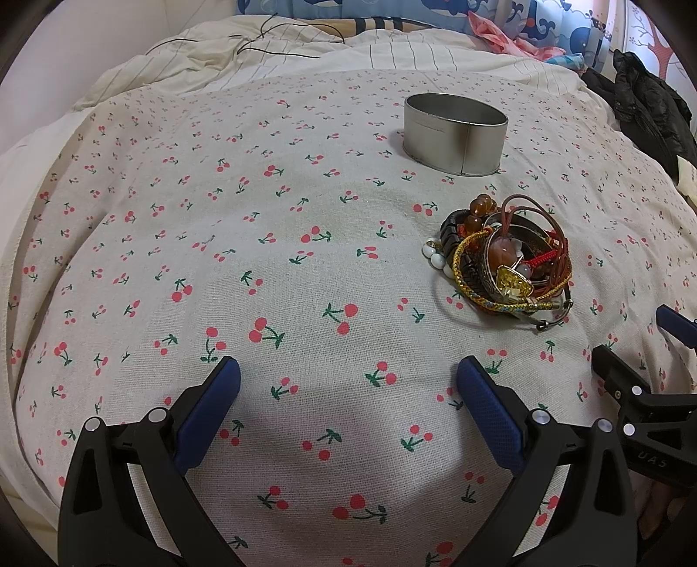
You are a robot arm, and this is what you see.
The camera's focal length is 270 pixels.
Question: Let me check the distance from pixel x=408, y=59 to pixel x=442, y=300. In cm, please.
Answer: 66.5

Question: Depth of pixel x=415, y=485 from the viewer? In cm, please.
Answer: 7.7

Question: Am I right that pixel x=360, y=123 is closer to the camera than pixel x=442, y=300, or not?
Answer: Nope

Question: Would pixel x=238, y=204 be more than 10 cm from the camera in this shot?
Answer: Yep

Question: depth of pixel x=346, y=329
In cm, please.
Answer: 11.6

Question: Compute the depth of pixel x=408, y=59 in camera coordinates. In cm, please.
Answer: 47.3

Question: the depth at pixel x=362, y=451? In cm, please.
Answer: 8.6

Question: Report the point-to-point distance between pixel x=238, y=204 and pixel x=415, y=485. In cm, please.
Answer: 21.2

